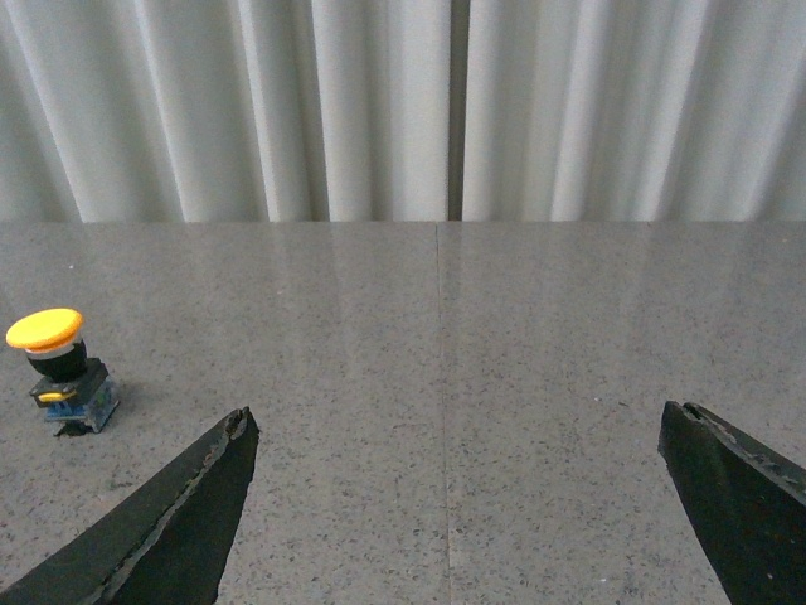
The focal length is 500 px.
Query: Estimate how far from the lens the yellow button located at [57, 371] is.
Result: ~0.299 meters
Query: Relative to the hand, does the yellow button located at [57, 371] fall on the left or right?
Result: left
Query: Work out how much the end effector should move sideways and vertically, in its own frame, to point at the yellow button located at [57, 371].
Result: left by 0.217 meters / down by 0.113 meters
